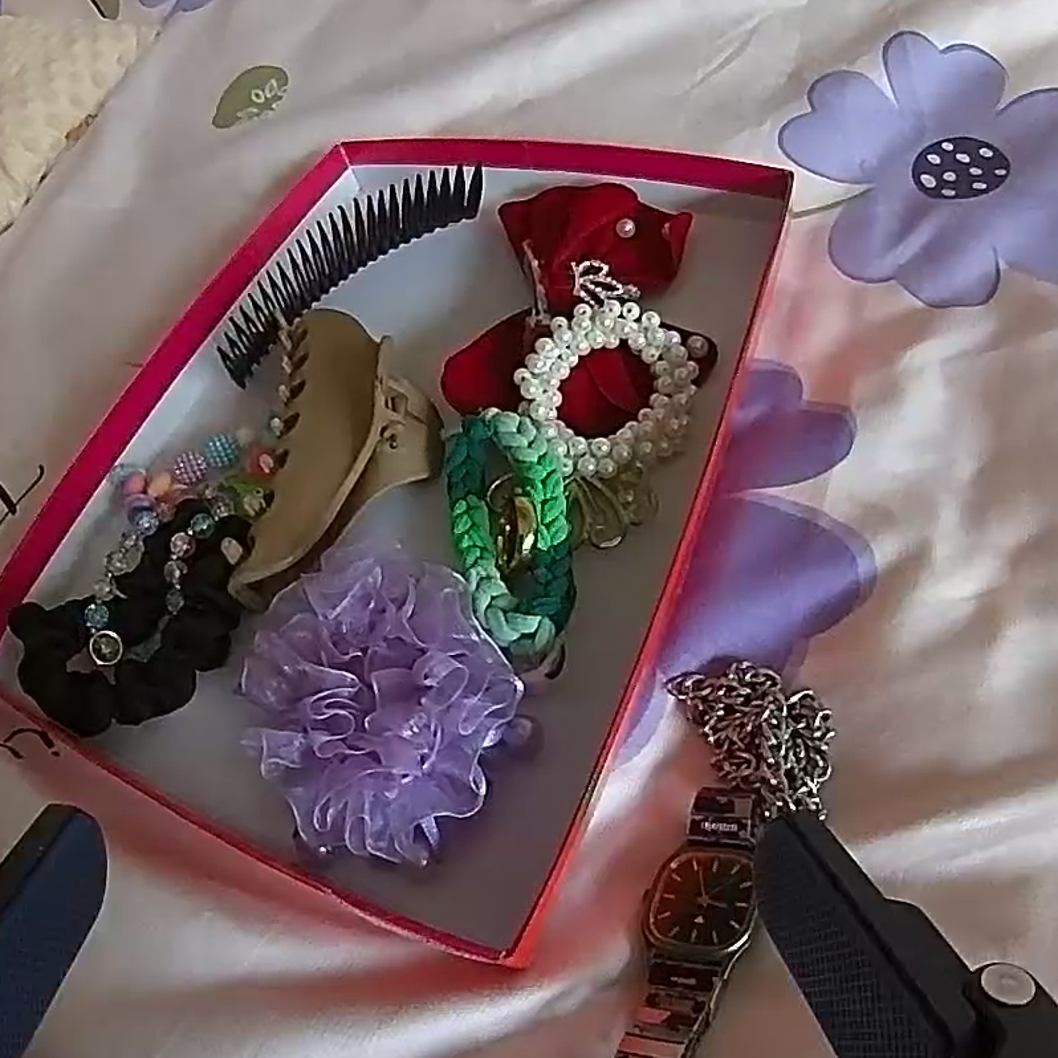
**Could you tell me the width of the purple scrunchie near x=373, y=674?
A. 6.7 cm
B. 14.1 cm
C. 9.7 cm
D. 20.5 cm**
A

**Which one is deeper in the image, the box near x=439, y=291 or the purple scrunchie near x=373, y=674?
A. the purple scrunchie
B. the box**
B

